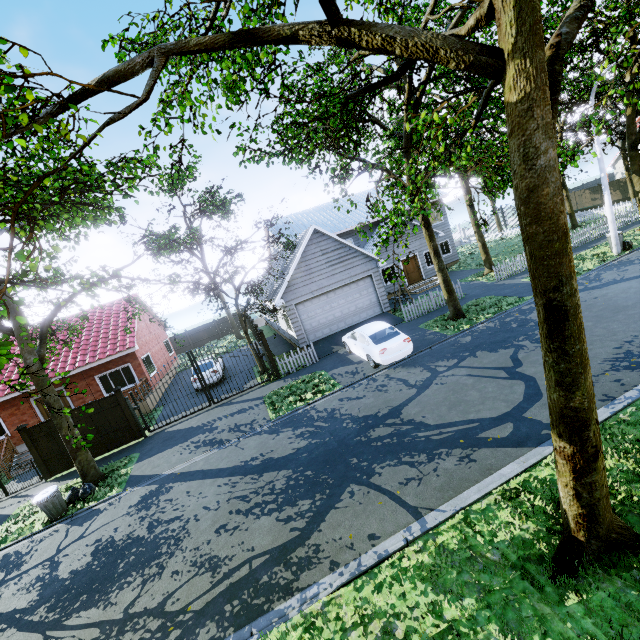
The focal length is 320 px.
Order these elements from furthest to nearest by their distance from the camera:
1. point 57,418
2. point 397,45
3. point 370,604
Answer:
point 57,418
point 370,604
point 397,45

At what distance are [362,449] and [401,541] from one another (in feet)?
9.63

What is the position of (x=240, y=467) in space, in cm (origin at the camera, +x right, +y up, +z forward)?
(-239, -444, 963)

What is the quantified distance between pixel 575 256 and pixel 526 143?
65.8 ft

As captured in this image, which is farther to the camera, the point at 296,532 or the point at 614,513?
the point at 296,532

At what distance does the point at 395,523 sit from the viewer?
19.5 ft

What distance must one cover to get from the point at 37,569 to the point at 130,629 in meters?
4.82

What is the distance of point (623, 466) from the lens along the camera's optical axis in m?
5.33

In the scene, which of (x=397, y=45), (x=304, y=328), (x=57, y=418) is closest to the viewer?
(x=397, y=45)

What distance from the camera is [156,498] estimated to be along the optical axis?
961 centimetres

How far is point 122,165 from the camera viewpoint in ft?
19.7

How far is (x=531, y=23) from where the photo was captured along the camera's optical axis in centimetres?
314

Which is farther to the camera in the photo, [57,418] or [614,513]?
[57,418]

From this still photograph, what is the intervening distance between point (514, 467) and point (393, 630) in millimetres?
3635

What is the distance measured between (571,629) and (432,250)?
13.4 meters

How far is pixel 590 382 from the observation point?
3805mm

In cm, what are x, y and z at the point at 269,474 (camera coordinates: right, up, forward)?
(-138, -423, 876)

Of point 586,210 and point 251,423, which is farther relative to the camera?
point 586,210

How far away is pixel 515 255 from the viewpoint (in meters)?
24.1

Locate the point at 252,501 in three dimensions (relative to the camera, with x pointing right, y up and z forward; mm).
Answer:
(-1671, -4493, 7922)

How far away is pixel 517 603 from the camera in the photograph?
4.08m

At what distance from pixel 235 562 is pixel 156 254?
14.3m

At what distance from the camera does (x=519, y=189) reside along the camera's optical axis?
3.47 metres
